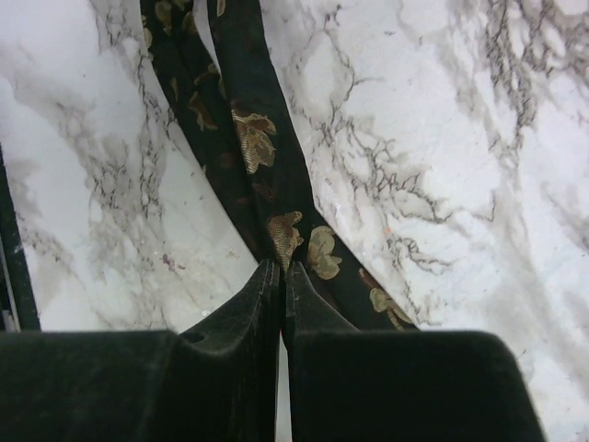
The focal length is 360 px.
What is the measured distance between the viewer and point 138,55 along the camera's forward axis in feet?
0.721

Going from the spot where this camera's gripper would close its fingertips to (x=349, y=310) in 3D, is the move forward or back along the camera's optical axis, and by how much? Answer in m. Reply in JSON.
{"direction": "forward", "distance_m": 0.036}

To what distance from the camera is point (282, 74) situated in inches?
8.51

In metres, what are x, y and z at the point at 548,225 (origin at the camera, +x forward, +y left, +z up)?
(0.198, -0.139, -0.001)

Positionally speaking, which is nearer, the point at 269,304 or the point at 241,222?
the point at 269,304

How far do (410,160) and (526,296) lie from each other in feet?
0.316

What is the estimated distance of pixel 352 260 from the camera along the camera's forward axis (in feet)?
0.631

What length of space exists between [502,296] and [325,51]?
174 millimetres

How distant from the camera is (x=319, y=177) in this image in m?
0.204

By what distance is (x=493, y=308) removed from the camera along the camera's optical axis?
0.190 m

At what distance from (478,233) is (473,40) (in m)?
0.120

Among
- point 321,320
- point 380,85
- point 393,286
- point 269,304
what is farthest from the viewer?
point 380,85

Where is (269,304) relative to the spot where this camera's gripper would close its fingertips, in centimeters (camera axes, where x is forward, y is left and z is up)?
(-2.9, 0.4, -0.7)

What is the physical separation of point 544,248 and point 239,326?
0.616ft

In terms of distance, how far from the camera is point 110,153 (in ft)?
0.684

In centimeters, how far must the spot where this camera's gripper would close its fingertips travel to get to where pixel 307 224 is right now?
2.7

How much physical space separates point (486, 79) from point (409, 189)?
0.085 meters

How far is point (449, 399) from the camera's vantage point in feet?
0.097

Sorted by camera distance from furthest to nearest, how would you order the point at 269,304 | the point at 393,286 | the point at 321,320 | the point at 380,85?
the point at 380,85 → the point at 393,286 → the point at 269,304 → the point at 321,320

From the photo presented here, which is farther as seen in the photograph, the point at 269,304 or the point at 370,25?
the point at 370,25

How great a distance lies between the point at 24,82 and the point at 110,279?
5.33 inches

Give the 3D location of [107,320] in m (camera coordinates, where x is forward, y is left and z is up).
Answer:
(0.191, 0.102, -0.052)

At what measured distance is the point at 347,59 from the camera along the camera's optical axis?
218 mm

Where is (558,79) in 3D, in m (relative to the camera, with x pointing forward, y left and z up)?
(0.214, -0.157, 0.087)

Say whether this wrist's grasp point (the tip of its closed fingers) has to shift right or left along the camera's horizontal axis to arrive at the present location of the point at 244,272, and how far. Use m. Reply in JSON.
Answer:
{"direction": "left", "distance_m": 0.023}

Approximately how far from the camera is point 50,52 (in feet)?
0.725

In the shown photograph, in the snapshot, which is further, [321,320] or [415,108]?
[415,108]
